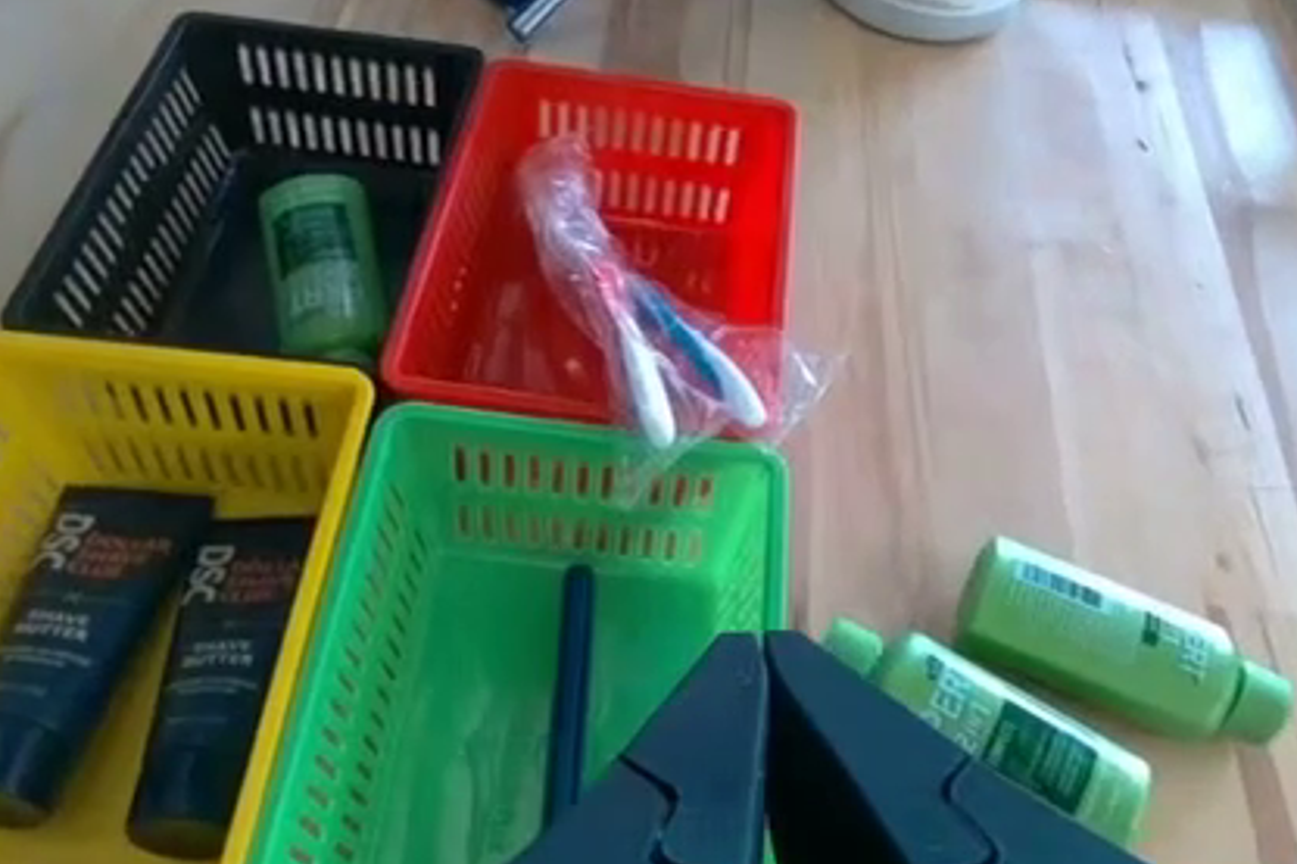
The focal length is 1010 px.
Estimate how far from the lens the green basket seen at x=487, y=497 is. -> About 30.0 cm.
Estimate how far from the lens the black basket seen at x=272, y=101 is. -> About 38.4 cm.
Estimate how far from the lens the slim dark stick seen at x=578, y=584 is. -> About 30.9 cm.
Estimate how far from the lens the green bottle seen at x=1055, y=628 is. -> About 30.1 cm.
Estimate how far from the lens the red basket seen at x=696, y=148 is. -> About 38.0 cm.
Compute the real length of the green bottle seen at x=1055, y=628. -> It measures roughly 9.9 cm.
